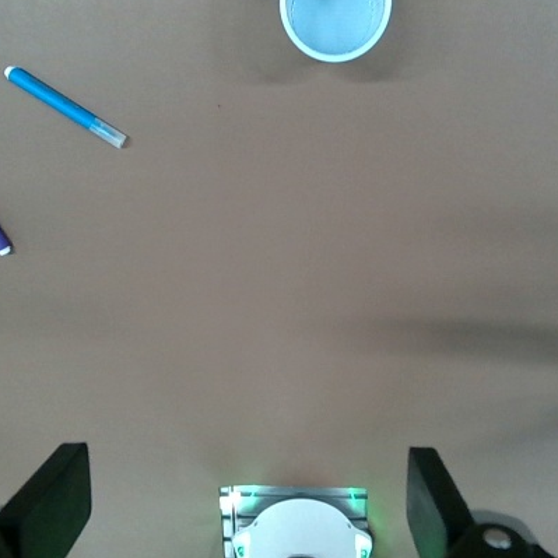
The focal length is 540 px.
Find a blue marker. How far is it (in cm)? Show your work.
Position in the image: (14, 73)
Opposite edges: (6, 68), (124, 143)
Span in pixels = sqrt((124 - 6)**2 + (143 - 68)**2) = 140 px
Actual span ~ 13.4 cm
Depth = focal length * actual span / span in pixels = 540 * 13.4 / 140 = 51.7 cm
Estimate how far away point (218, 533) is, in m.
0.744
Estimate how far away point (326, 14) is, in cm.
51.7
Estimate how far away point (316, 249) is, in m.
0.603
